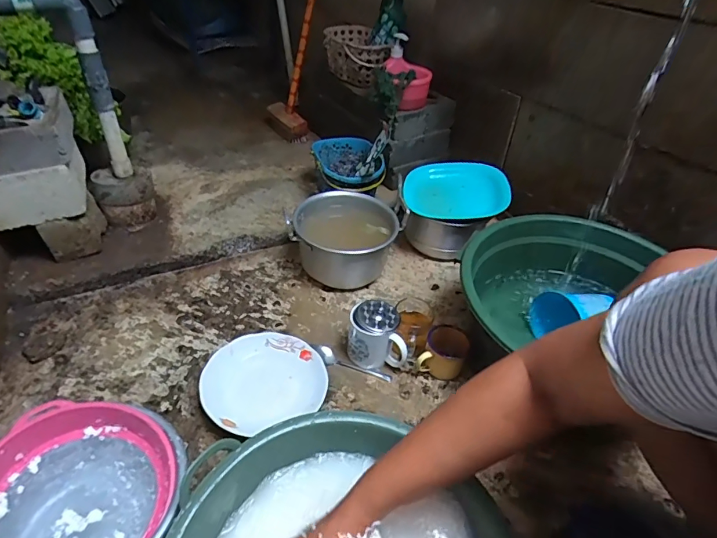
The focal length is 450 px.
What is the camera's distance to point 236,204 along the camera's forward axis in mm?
1110

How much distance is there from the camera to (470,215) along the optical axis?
93.0 cm

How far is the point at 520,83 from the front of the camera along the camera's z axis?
923 mm

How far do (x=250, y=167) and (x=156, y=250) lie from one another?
42.6 centimetres

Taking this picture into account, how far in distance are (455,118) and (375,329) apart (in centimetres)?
63.5

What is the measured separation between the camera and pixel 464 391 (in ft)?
1.396

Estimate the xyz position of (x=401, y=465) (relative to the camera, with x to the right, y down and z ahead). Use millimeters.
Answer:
(42, 194, 442)

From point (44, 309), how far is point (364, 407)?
0.609 m

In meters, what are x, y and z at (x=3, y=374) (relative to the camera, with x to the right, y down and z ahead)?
(-0.569, 0.169, 0.720)

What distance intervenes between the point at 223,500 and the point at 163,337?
1.214 ft

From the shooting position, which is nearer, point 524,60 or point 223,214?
point 524,60

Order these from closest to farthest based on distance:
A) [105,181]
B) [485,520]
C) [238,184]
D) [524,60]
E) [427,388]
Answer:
[485,520] < [427,388] < [524,60] < [105,181] < [238,184]

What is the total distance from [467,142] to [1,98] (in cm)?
95.9

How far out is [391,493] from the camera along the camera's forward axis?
17.33 inches

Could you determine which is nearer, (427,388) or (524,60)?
(427,388)

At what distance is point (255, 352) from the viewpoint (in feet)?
2.543

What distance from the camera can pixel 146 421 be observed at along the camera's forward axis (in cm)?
57.6

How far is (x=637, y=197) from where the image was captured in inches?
33.50

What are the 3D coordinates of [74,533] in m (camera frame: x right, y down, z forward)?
(-0.322, 0.300, 0.510)

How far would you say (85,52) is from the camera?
2.672 ft

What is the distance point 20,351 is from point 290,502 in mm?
539

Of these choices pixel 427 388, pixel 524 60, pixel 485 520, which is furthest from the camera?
pixel 524 60

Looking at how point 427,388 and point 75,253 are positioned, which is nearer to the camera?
point 427,388
